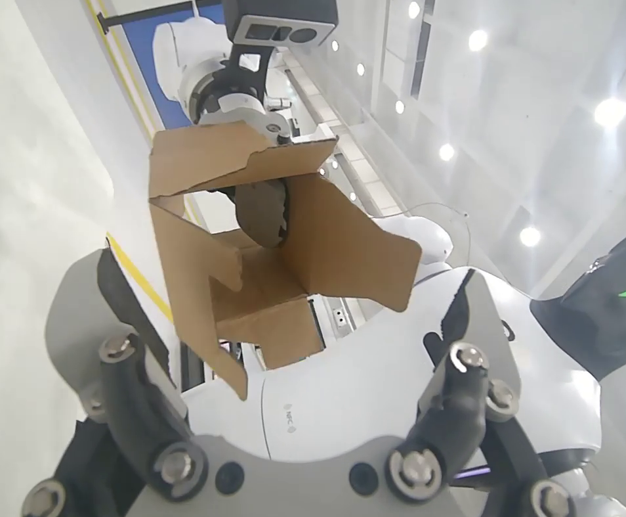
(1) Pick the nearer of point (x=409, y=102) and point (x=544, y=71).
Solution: point (x=544, y=71)
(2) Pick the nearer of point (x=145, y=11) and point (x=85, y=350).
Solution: point (x=85, y=350)
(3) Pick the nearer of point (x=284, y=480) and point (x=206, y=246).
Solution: point (x=284, y=480)
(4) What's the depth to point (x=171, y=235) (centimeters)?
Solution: 13.8
